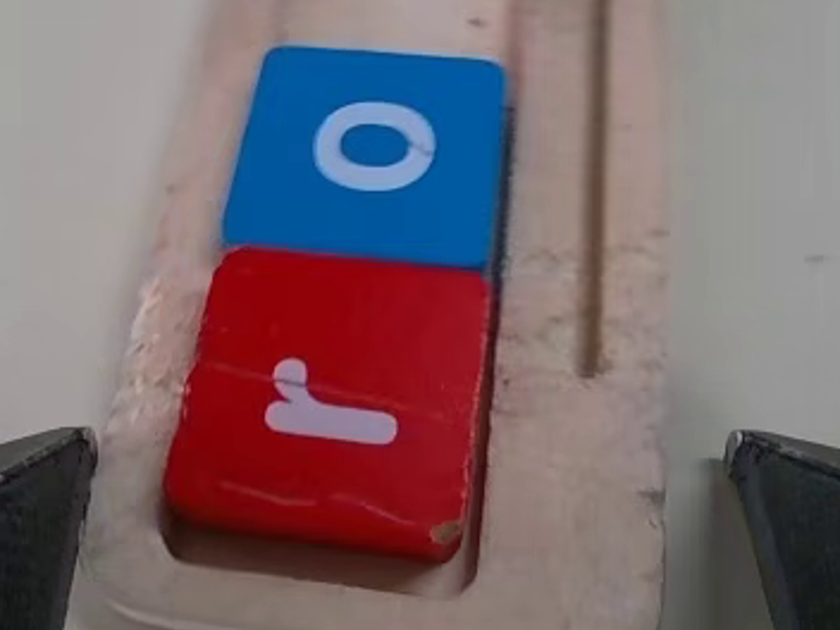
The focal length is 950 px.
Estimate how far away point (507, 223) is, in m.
0.109
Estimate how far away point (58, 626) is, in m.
0.090
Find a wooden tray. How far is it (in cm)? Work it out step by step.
Pixel: (566, 201)
Edge pixels: (153, 248), (664, 252)
Apparent size = √((664 − 153)² + (252 − 248)²) = 511 px
True size ≈ 5.9 cm
Depth = focal length × true size / apparent size = 950 × 5.9 / 511 = 11.0 cm
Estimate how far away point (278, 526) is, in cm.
9.1
